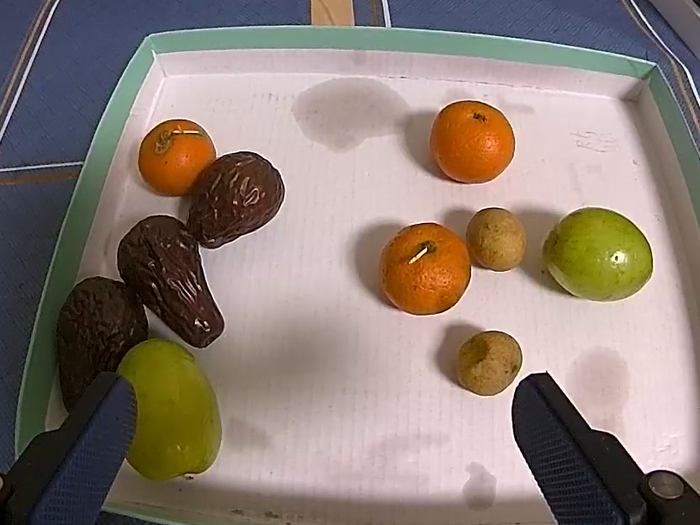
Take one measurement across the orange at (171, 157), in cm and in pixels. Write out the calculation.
Actual span ≈ 3.5 cm
Edge pixels: (149, 187), (197, 124)
Span in pixels = √((197 - 149)² + (187 - 124)²) = 79 px
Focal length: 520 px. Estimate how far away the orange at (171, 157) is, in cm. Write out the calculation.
Depth = focal length · actual span / span in pixels = 520 · 3.5 / 79 = 23.0 cm
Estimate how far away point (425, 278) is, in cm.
18.3
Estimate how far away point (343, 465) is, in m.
0.178
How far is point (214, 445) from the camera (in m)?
0.161
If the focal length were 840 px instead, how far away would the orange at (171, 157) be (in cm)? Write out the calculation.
Depth = focal length · actual span / span in pixels = 840 · 3.5 / 79 = 37.2 cm
